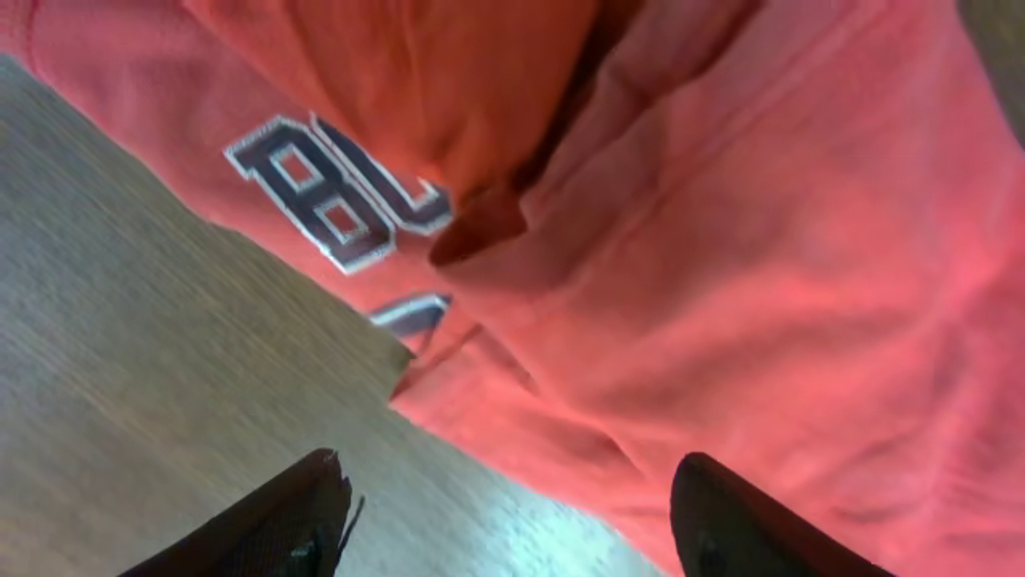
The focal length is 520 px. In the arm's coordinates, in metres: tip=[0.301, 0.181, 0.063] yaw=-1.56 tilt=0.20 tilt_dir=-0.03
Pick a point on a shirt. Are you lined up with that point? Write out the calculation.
Shirt: at (721, 241)
Spot straight below the gripper: (506, 376)
Gap right in the image: about 0.048 m
Gap up in the image: about 0.039 m
Image right, in the arm's axes = (cos(yaw), sin(yaw)) = (cos(-1.56), sin(-1.56)) = (0.011, -1.000)
Image up, in the arm's axes = (-sin(yaw), cos(yaw)) = (1.000, 0.011)
Move = gap right * image right + gap up * image up = 0.048 * (0.011, -1.000) + 0.039 * (1.000, 0.011) = (0.040, -0.048) m
New position = tip + move = (0.301, 0.181) + (0.040, -0.048) = (0.341, 0.133) m
Distance to move = sqrt(0.040^2 + (-0.048)^2) = 0.062 m
Lined up (within 0.02 m)? 0.062 >= 0.02, so no
